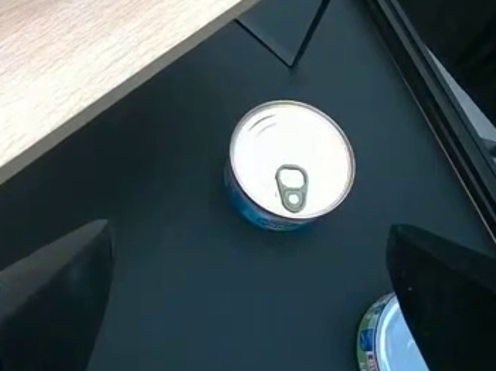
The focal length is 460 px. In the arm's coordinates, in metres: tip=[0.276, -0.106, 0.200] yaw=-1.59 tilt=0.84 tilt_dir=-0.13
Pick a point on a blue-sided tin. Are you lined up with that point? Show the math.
Blue-sided tin: pixel (291, 169)
Spot straight below the gripper: (189, 339)
Gap right in the image ≈ 0.063 m
Gap up in the image ≈ 0.103 m
Image right, in the arm's axes = (cos(yaw), sin(yaw)) = (cos(-1.59), sin(-1.59)) = (-0.019, -1.000)
Image up, in the arm's axes = (-sin(yaw), cos(yaw)) = (1.000, -0.019)
Move = gap right × image right + gap up × image up = 0.063 × (-0.019, -1.000) + 0.103 × (1.000, -0.019) = (0.102, -0.065) m
New position = tip + move = (0.276, -0.106) + (0.102, -0.065) = (0.378, -0.171) m
Distance to move = √(0.102² + (-0.065)²) = 0.121 m
Lined up (within 0.02 m)? 0.121 ≥ 0.02, so no
